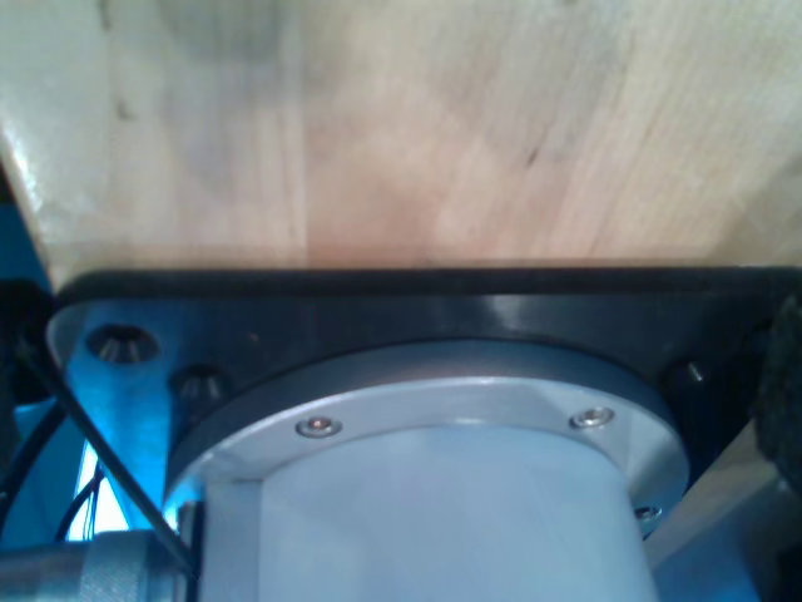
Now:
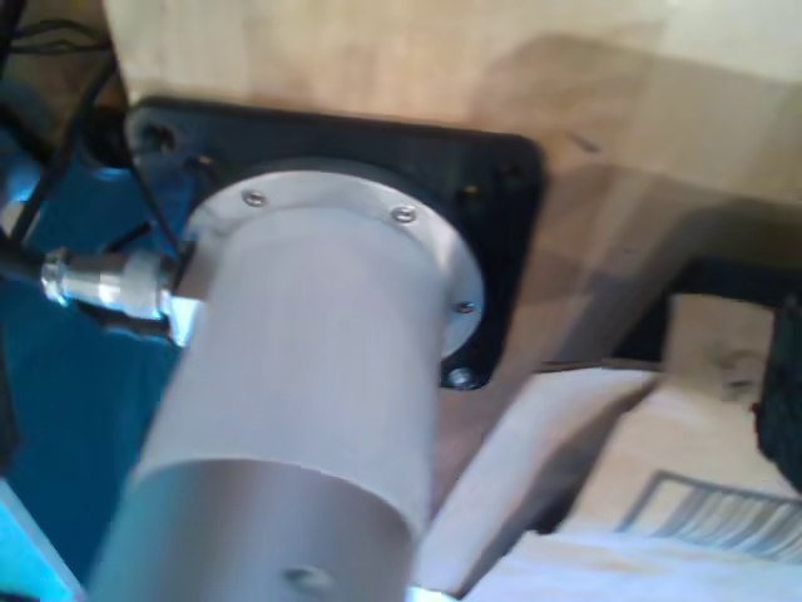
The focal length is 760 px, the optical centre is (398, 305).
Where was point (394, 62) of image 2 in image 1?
[606, 171]
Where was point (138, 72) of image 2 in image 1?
[67, 233]
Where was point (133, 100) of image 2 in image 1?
[59, 283]
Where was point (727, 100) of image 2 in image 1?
out of view
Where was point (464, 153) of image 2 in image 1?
[704, 309]
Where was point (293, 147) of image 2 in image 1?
[388, 332]
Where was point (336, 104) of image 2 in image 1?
[472, 251]
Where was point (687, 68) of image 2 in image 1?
out of view
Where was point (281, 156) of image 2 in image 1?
[363, 349]
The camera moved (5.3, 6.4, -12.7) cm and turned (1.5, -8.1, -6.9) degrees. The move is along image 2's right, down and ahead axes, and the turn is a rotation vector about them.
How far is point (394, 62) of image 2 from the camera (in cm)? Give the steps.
In image 1: (606, 171)
Lens distortion: small
Without the rotation = (606, 171) rotated by (-1.5, 8.1, 6.9) degrees = (740, 219)
Disparity in x = 740 − 394 = 346 px
Pixels from centre = 740 − 398 = 342 px
Depth = (focal length × move right − pixels from centre × move ahead) / disparity = (760 × 5.3 − 342 × (-12.7)) / 346 = (4028 − (-4343.4)) / 346 = 8371.4 / 346 = 24.2 cm
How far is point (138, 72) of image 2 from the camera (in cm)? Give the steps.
In image 1: (67, 233)
Lens distortion: small
Without the rotation = (67, 233) rotated by (-1.5, 8.1, 6.9) degrees = (198, 225)
Disparity in y = 225 − 72 = 153 px
Pixels from centre = 225 − 305 = -80 px
Depth = (focal length × move down − pixels from centre × move ahead) / disparity = (760 × 6.4 − (-80) × (-12.7)) / 153 = (4864 − 1016) / 153 = 3848 / 153 = 25.2 cm
